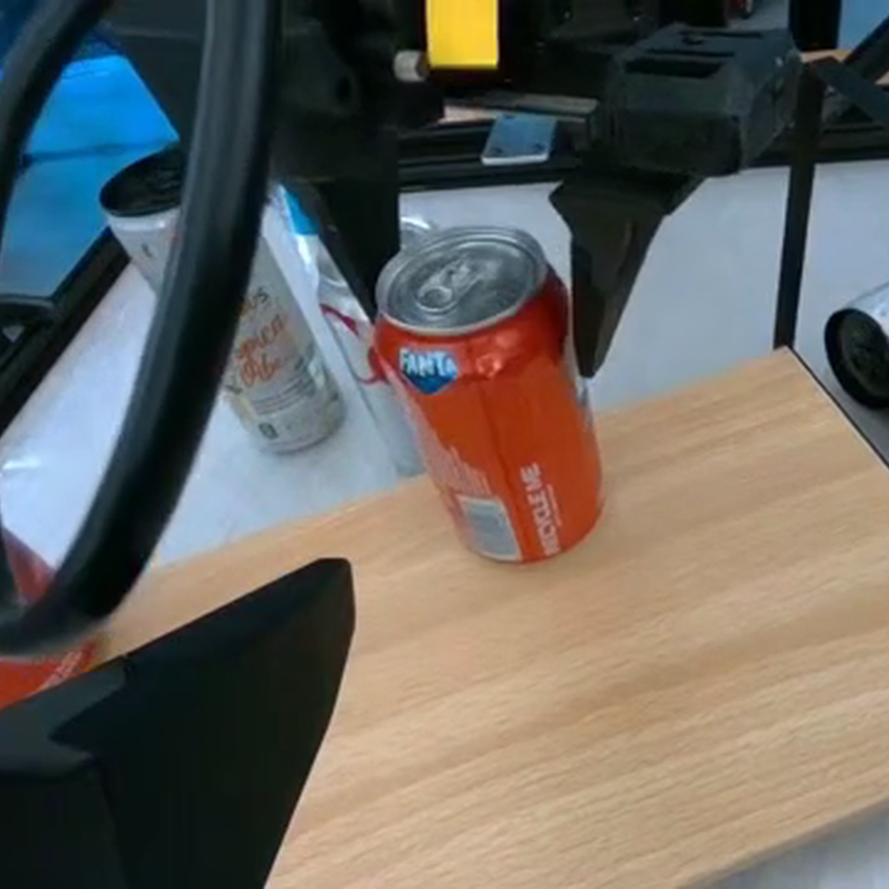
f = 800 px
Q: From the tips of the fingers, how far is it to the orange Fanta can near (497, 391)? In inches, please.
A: 6in.
